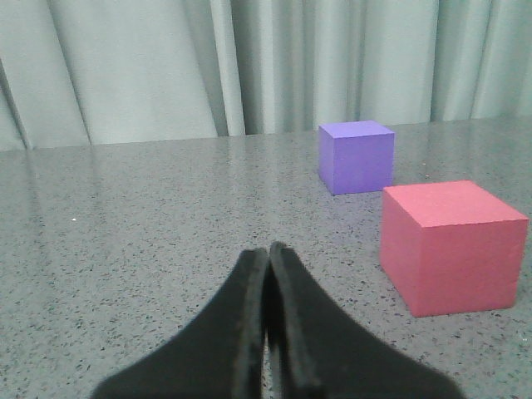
1. If your eyes travel up the frame, which of the pink-red cube at x=453, y=240 or the purple cube at x=355, y=149 is the final one they meet?
the purple cube
2. Suppose the right side of the image were blacked out. Would the pink-red cube at x=453, y=240 be hidden?
yes
3. If two balls were rolled at equal speed straight from the camera, one to the purple cube at x=355, y=149 and one to the pink-red cube at x=453, y=240, which object would be hit first, the pink-red cube at x=453, y=240 or the purple cube at x=355, y=149?
the pink-red cube
4. Going by the picture, should the pink-red cube at x=453, y=240 be shifted left or right to make it more off-centre?
right
5. Which direction, left or right, would a camera pan that heads toward the purple cube at x=355, y=149?
right
6. Is the claim 'the pink-red cube at x=453, y=240 is nearer the camera than the purple cube at x=355, y=149' false?
no
